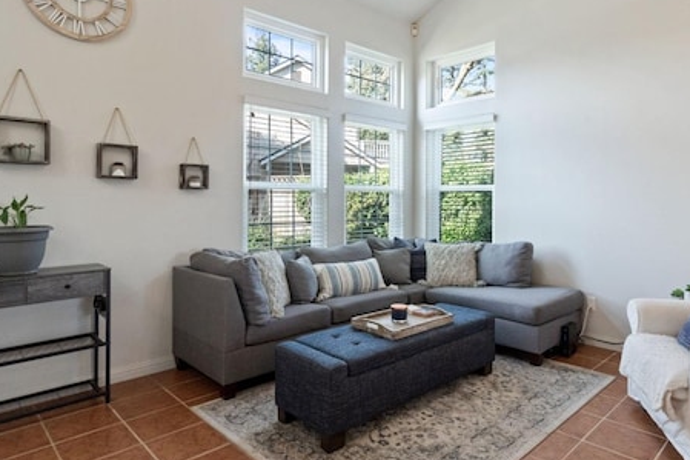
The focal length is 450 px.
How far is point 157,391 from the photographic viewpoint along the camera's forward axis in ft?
10.5

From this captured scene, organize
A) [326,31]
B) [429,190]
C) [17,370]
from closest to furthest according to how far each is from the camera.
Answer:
1. [17,370]
2. [326,31]
3. [429,190]

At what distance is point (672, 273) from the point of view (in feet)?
10.9

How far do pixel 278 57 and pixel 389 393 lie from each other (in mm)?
3042

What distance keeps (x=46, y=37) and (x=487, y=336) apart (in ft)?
11.3

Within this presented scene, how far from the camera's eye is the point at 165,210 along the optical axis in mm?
3477

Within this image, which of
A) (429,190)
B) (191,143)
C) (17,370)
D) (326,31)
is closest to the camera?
(17,370)

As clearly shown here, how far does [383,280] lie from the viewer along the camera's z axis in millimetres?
4198

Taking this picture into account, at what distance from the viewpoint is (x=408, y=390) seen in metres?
2.60

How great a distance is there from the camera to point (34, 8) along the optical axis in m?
2.87

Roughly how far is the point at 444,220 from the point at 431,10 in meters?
2.38

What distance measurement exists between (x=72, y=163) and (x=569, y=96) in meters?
3.91

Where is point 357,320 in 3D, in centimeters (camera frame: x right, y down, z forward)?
(9, 57, 289)

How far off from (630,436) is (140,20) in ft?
13.3

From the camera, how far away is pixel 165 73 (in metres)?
3.40

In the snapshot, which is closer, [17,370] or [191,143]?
[17,370]

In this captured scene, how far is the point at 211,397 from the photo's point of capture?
3063mm

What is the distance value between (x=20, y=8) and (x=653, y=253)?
4686 millimetres

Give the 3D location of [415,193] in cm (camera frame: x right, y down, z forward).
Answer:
(85, -44, 525)

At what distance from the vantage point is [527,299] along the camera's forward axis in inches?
138

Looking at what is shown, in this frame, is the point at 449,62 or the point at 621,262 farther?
the point at 449,62

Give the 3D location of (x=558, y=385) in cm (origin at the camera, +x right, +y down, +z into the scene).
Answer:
(148, 106, 305)

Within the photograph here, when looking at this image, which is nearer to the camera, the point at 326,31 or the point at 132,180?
the point at 132,180
